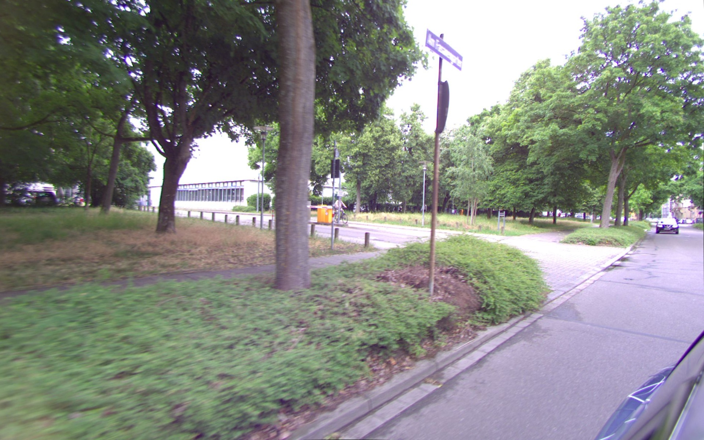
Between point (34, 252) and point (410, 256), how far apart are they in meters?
7.25

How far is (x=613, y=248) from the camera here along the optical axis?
16.6m

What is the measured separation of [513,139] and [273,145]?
21.3m

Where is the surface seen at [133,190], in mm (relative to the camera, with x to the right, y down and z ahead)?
(-18300, -2117, 31121)

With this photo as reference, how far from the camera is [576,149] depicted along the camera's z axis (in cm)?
2576

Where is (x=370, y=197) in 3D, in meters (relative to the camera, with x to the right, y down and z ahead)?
(2.89, -2.18, 44.82)

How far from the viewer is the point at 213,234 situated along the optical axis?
11086mm

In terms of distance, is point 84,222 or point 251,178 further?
point 251,178

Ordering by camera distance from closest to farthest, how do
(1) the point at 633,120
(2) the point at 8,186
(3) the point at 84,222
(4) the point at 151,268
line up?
(4) the point at 151,268, (3) the point at 84,222, (1) the point at 633,120, (2) the point at 8,186

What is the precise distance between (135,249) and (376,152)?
25.1 m

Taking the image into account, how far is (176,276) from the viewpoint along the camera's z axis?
6562 mm

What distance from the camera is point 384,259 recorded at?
20.4 feet

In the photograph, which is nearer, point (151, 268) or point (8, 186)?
point (151, 268)

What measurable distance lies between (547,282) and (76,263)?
9458mm

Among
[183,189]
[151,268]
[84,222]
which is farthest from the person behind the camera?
[183,189]

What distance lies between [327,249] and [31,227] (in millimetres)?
7913

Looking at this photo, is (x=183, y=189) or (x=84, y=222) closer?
(x=84, y=222)

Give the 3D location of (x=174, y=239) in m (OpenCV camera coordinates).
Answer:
(-4.39, 0.59, 9.24)

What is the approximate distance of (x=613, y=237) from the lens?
729 inches

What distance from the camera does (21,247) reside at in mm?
7549

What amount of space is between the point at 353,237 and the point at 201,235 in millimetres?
6214

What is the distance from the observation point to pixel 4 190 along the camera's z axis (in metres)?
29.8

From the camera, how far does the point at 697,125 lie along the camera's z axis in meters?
22.2
